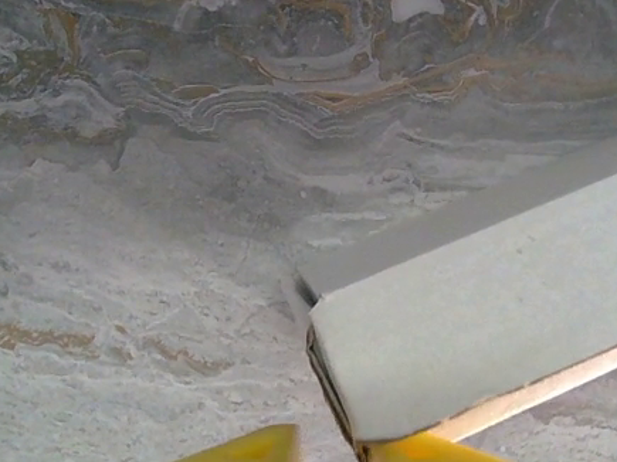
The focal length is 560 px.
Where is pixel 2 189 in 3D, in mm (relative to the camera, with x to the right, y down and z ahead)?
(-116, -16, 213)

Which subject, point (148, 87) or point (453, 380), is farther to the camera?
point (148, 87)

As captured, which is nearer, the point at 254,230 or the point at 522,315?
the point at 522,315

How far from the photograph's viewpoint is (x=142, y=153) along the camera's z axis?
21.7 centimetres

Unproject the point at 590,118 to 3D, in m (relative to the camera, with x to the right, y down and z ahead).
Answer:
(0.119, -0.047, 0.230)

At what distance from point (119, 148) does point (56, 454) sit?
0.12 meters

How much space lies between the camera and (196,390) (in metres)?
0.22

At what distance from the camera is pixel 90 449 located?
219 mm

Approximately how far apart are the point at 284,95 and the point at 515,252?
145 mm

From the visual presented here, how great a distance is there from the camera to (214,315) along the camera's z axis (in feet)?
0.72

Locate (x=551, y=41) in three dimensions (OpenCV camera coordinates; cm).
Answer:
(10.0, -7.8, 22.8)

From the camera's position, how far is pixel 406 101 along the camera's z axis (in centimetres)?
22.4

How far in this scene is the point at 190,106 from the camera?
0.22m

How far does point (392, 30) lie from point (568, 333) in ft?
0.54

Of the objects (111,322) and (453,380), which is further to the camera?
(111,322)

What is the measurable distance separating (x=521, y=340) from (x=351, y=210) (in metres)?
0.14

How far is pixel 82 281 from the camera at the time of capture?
0.22 meters

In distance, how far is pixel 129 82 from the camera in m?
0.22

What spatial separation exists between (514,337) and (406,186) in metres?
0.14

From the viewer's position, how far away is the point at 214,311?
0.22m

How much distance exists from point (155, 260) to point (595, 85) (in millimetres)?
194
